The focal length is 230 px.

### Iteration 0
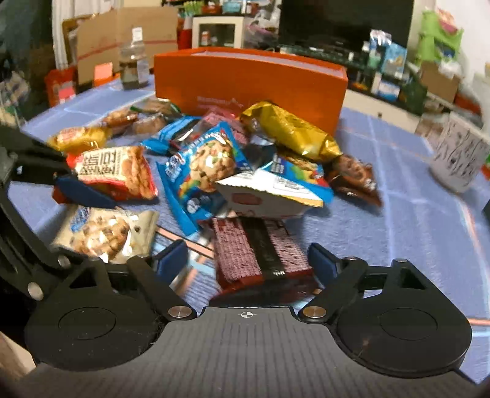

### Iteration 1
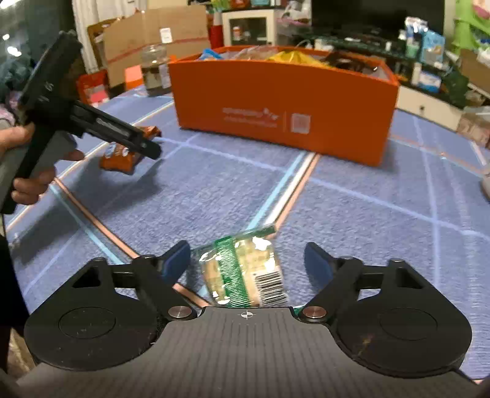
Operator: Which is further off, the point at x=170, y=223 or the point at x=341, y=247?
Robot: The point at x=170, y=223
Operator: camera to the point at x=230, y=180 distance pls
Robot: 230 mm
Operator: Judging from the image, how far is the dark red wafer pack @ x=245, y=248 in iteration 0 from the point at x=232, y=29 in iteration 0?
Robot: 1824 mm
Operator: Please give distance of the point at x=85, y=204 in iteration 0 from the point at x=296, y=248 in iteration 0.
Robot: 169 mm
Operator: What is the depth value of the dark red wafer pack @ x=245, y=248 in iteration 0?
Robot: 132 mm
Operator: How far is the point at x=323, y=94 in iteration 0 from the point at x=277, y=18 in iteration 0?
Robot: 1764 mm
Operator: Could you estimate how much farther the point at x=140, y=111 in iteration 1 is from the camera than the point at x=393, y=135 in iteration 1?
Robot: 115 mm
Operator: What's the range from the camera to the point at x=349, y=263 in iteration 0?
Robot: 87 mm
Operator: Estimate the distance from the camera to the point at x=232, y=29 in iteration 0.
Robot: 1432 mm
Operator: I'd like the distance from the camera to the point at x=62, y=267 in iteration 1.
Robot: 149 mm
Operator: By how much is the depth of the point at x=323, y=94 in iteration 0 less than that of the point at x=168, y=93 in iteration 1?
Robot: 243 mm
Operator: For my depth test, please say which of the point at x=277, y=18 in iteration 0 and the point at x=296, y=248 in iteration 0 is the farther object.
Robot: The point at x=277, y=18 in iteration 0
